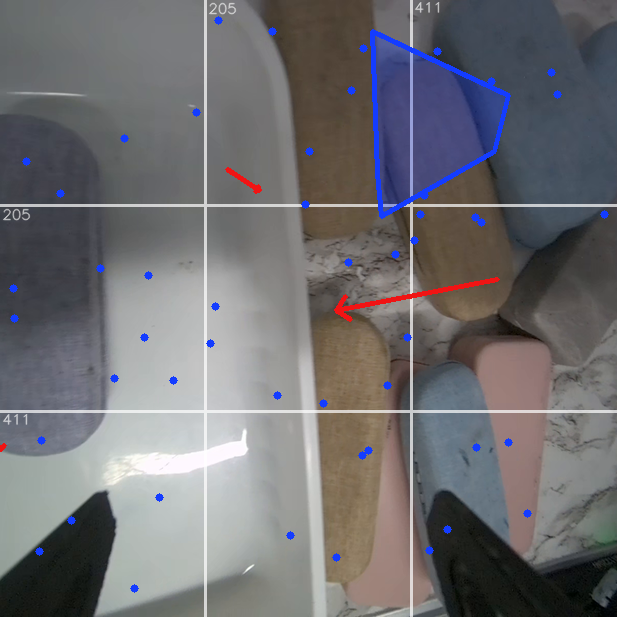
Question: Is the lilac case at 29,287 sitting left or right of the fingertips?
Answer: Left, no doubt.

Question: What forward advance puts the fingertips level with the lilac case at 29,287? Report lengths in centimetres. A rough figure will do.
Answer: Roughly 9 centimeters ahead of the tips.

